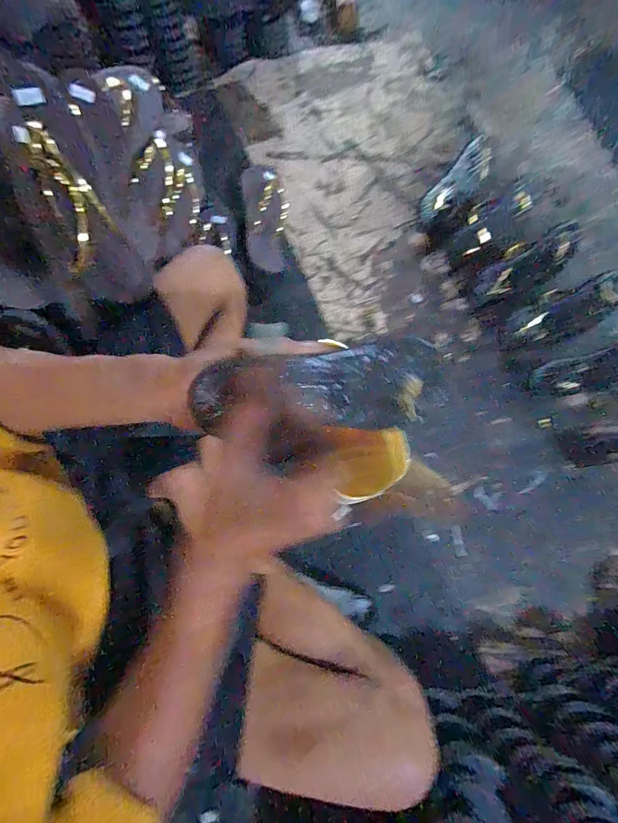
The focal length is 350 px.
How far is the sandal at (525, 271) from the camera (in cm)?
63.5
